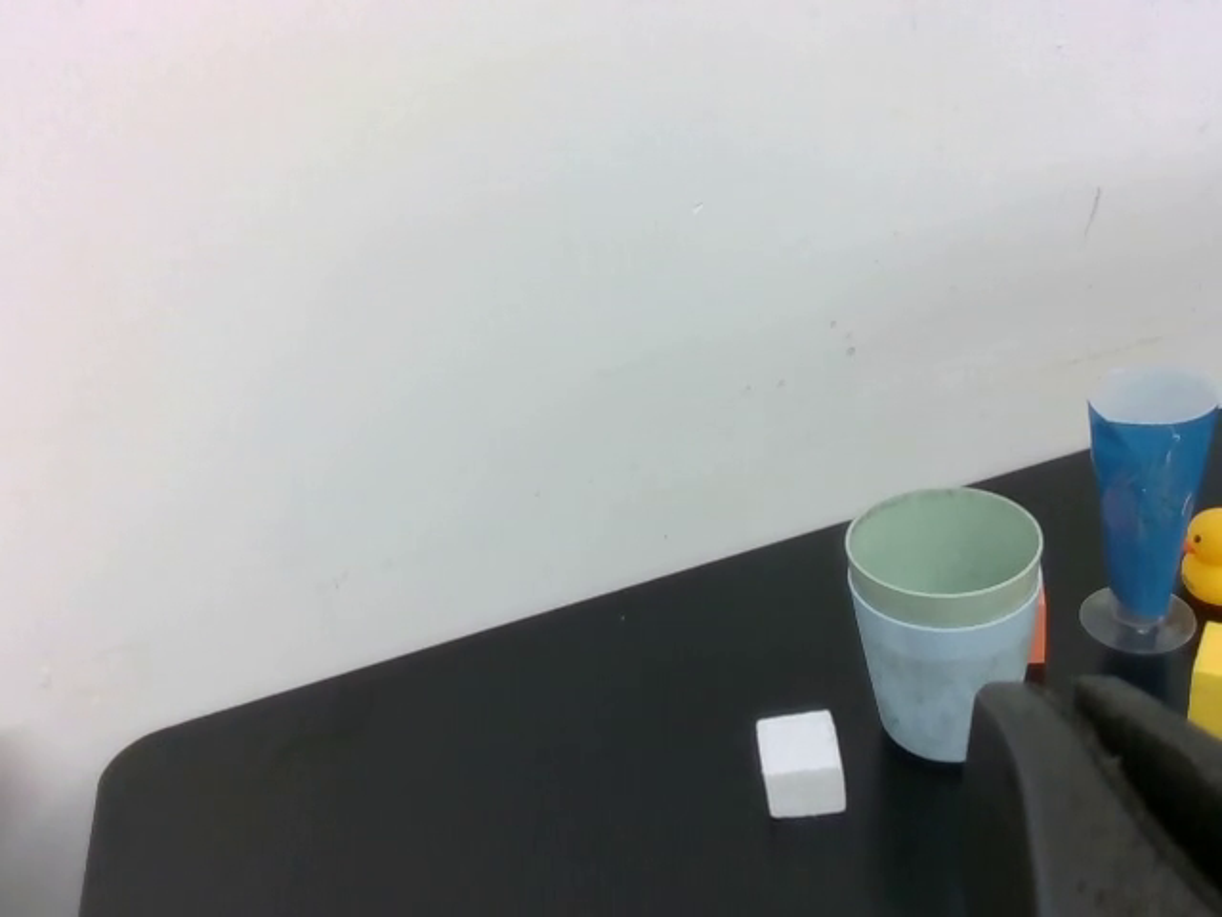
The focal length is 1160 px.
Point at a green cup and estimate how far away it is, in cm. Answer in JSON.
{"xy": [940, 558], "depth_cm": 53.3}
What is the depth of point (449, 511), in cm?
63.5
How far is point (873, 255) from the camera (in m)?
0.64
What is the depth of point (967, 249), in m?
0.65
